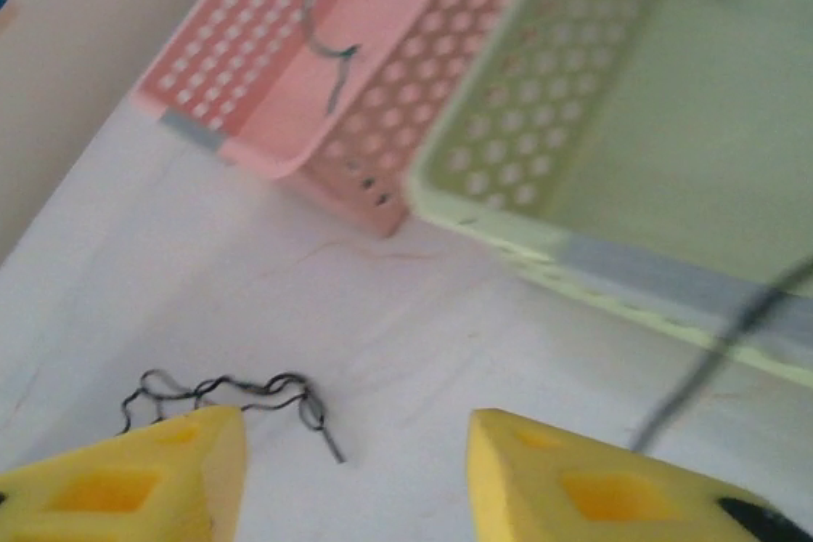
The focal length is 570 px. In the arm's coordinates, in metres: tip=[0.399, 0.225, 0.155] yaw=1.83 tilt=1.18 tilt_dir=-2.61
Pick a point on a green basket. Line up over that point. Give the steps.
Green basket: at (623, 143)
Going straight down, the gripper lands at: (580, 541)
Gap right in the image ≈ 0.054 m
Gap up in the image ≈ 0.150 m
Image right, in the arm's axes = (cos(yaw), sin(yaw)) = (cos(1.83), sin(1.83)) = (-0.256, 0.967)
Image up, in the arm's axes = (-sin(yaw), cos(yaw)) = (-0.967, -0.256)
Move = gap right · image right + gap up · image up = 0.054 · (-0.256, 0.967) + 0.150 · (-0.967, -0.256) = (-0.159, 0.014) m
Target = tip + move = (0.399, 0.225) + (-0.159, 0.014) = (0.240, 0.239) m
Distance to move = √((-0.159)² + 0.014²) = 0.160 m
Lined up before moving (within 0.02 m)? 0.160 ≥ 0.02, so no
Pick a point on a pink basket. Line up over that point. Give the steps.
Pink basket: at (237, 73)
Going straight down, the gripper lands at: (580, 541)
Gap right in the image ≈ -0.168 m
Gap up in the image ≈ 0.314 m
Image right, in the arm's axes = (cos(yaw), sin(yaw)) = (cos(1.83), sin(1.83)) = (-0.256, 0.967)
Image up, in the arm's axes = (-sin(yaw), cos(yaw)) = (-0.967, -0.256)
Move = gap right · image right + gap up · image up = -0.168 · (-0.256, 0.967) + 0.314 · (-0.967, -0.256) = (-0.261, -0.243) m
Target = tip + move = (0.399, 0.225) + (-0.261, -0.243) = (0.138, -0.018) m
Distance to move = √((-0.261)² + (-0.243)²) = 0.357 m
Lined up before moving (within 0.02 m)? 0.357 ≥ 0.02, so no
